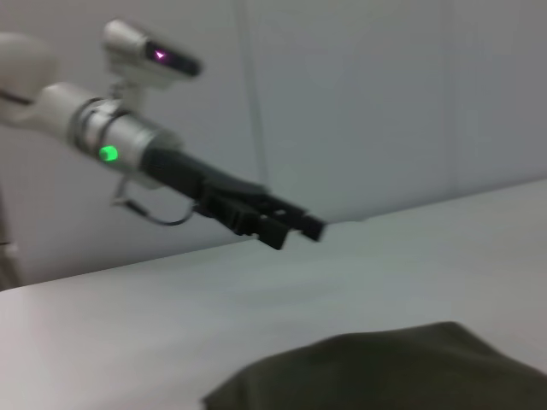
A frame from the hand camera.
Q: How far is it from pixel column 522, row 281 over to pixel column 496, row 92? (Unit: centimeters)
A: ~49.0 centimetres.
Q: Give the depth of pixel column 97, row 396 relative to the camera. (Unit: centimeters)
A: ~46.5 centimetres.
Q: Which has more distance from the camera: pixel column 361, row 374 or pixel column 293, row 239?
A: Pixel column 293, row 239.
Q: Where along the depth axis is pixel column 496, row 92, counting from the camera? (Unit: centimeters)
A: ~97.6 centimetres.
Q: Find the difference in distance from the camera, pixel column 522, row 281 versus pixel column 318, row 342. (Unit: centimeters)
A: ~11.1 centimetres.
Q: Looking at this photo, what's the depth of pixel column 437, row 55? (Unit: centimeters)
A: ~92.3 centimetres.
